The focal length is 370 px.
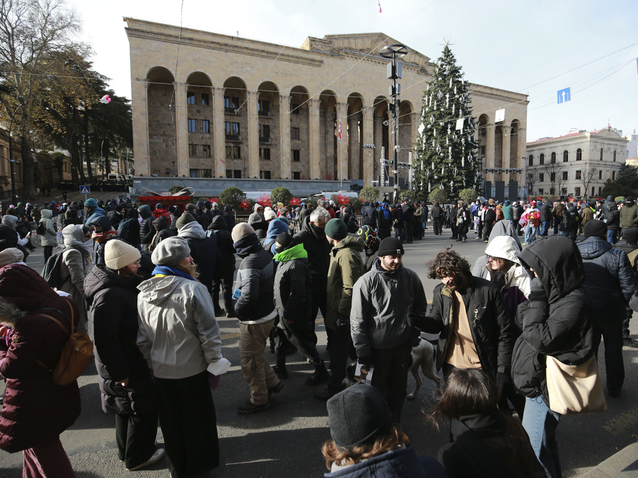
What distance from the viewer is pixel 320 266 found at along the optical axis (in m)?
4.89

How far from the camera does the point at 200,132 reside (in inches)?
1631

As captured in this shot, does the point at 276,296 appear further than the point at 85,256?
No

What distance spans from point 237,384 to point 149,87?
42.3 meters

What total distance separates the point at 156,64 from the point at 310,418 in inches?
1546

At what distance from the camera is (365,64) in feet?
145

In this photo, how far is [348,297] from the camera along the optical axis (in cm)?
392

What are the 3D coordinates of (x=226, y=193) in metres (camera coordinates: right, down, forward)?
(-6.02, -2.97, 24.61)

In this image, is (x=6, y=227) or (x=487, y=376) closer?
(x=487, y=376)

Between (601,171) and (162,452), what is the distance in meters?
80.8

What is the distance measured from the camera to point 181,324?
9.03 feet

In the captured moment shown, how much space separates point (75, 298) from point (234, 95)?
4267 cm

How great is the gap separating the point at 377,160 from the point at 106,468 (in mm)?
49682

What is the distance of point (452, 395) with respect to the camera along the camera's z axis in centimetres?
182

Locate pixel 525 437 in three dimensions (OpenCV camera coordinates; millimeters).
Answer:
(1030, 991, 1828)

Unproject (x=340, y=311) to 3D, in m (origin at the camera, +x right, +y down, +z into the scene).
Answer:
(0.22, 0.76, 3.92)

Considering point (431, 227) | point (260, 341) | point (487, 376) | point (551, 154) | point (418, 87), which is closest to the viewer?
point (487, 376)

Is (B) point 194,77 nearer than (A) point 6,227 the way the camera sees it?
No

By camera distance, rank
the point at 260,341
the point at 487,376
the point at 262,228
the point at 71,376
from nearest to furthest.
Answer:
1. the point at 487,376
2. the point at 71,376
3. the point at 260,341
4. the point at 262,228

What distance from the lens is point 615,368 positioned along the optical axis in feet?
12.7

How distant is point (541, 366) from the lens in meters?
2.48

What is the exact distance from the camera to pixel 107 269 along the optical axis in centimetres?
304

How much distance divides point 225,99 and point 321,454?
149 ft
